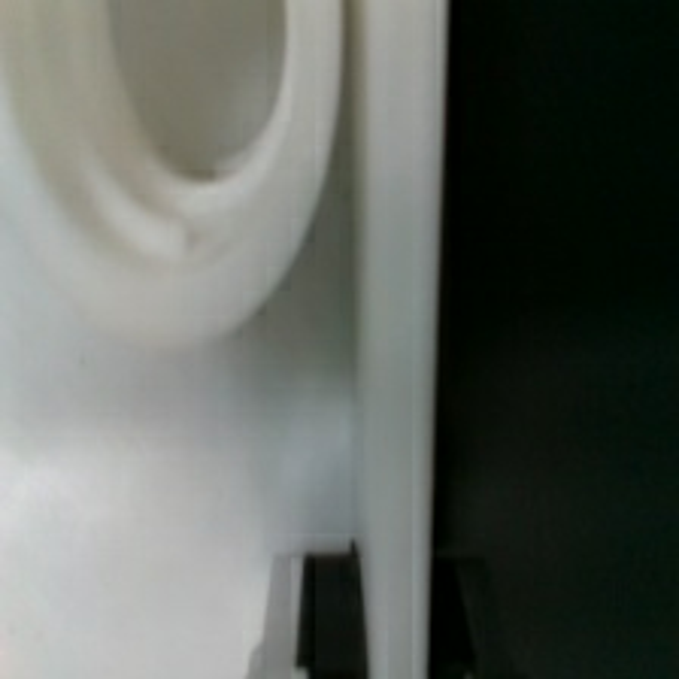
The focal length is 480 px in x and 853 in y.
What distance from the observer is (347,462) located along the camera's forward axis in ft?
0.26

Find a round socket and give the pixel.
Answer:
(168, 137)
